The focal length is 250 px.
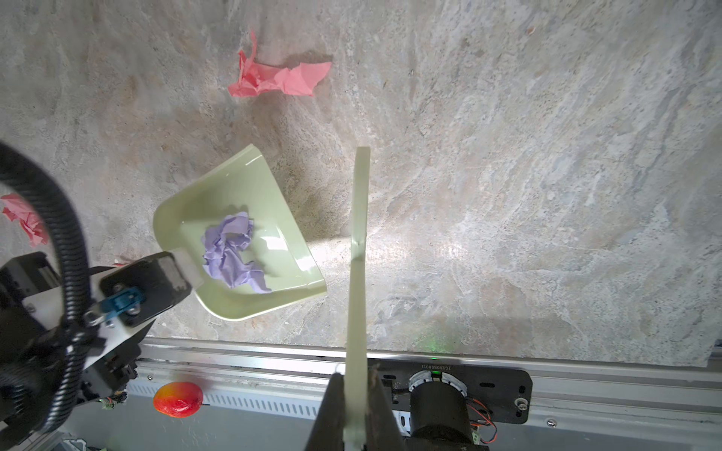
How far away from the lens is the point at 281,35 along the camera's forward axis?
222 millimetres

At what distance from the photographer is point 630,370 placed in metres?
0.255

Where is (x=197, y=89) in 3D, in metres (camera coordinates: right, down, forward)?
(-0.152, -0.146, 0.256)

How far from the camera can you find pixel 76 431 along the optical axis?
0.622 meters

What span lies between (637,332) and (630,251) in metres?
0.082

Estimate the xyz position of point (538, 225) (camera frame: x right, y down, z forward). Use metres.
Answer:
(0.172, -0.016, 0.228)

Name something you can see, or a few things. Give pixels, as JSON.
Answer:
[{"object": "flat green scraper", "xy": [359, 234]}]

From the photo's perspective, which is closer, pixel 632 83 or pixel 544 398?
pixel 632 83

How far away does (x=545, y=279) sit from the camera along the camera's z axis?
0.801 feet

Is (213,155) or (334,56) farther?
(213,155)

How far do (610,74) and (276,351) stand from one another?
42.8cm

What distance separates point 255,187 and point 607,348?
38.6cm

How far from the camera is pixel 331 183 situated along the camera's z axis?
0.851 feet

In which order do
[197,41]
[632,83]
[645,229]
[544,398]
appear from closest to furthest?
[632,83]
[645,229]
[197,41]
[544,398]

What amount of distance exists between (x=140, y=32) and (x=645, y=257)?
1.648 feet

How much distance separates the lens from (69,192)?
346 millimetres

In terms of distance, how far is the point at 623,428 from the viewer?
10.79 inches

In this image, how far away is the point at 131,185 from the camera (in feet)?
1.041
